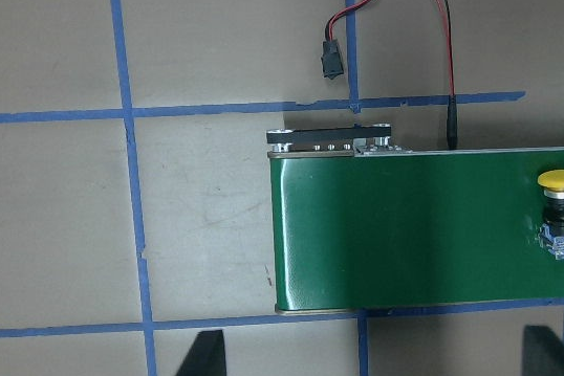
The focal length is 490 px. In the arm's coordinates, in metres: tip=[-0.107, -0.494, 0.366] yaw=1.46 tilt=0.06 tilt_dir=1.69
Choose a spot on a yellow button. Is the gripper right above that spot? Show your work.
Yellow button: at (561, 180)
Where the gripper would land: (330, 193)
Offset right in the image ≈ 0.217 m
Offset up in the image ≈ 0.008 m
Image right, in the arm's axes = (cos(yaw), sin(yaw)) = (cos(1.46), sin(1.46)) = (0.111, 0.994)
Image up, in the arm's axes = (-sin(yaw), cos(yaw)) = (-0.994, 0.111)
Move = offset right × image right + offset up × image up = 0.217 × (0.111, 0.994) + 0.008 × (-0.994, 0.111) = (0.016, 0.217) m
New position = tip + move = (-0.107, -0.494) + (0.016, 0.217) = (-0.091, -0.277) m
Distance to move = √(0.016² + 0.217²) = 0.218 m
Lined up (within 0.02 m)? 0.218 ≥ 0.02, so no
